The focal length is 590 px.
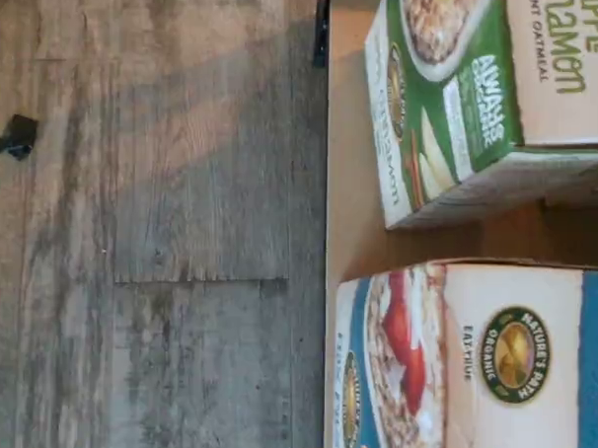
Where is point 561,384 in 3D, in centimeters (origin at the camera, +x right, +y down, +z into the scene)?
(8.0, 4.8, 17.9)

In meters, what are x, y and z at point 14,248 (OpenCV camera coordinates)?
(-0.218, 0.019, 0.462)

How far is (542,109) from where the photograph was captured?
18.6 centimetres

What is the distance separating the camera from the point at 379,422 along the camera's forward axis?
9.54 inches

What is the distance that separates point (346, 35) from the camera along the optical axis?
0.41 m

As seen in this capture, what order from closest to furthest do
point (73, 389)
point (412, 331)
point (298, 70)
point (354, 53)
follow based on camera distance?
1. point (412, 331)
2. point (354, 53)
3. point (73, 389)
4. point (298, 70)

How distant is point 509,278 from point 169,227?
32.9 cm

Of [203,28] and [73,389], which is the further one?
[203,28]

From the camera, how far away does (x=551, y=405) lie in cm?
17.8

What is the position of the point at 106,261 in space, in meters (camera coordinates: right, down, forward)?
(-0.148, 0.028, 0.460)

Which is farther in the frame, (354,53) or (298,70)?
(298,70)

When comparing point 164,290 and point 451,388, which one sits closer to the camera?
point 451,388

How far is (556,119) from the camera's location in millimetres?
185

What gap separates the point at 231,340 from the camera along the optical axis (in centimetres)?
45.2

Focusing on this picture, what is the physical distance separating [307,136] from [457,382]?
0.32 m

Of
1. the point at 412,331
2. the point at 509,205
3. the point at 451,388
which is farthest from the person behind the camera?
the point at 509,205

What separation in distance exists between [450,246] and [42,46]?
0.36m

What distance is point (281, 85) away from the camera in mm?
483

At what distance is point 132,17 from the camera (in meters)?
0.49

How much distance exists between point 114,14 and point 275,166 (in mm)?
181

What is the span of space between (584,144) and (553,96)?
0.71 inches

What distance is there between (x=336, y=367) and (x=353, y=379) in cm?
5.5

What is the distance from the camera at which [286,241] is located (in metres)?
0.46
